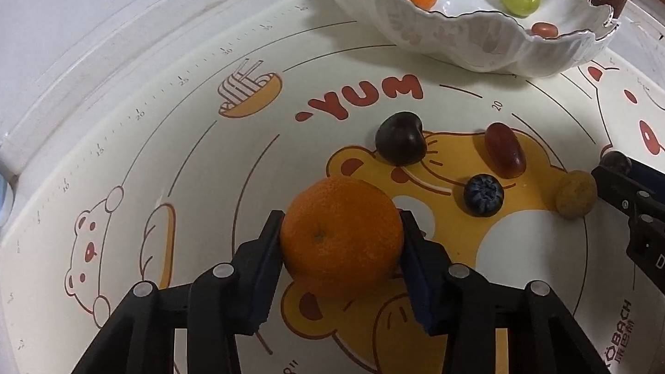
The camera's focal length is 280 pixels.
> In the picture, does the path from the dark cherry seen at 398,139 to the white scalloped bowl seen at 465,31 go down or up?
Up
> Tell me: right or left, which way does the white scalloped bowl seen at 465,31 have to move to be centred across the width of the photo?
Left
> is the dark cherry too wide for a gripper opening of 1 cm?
Yes
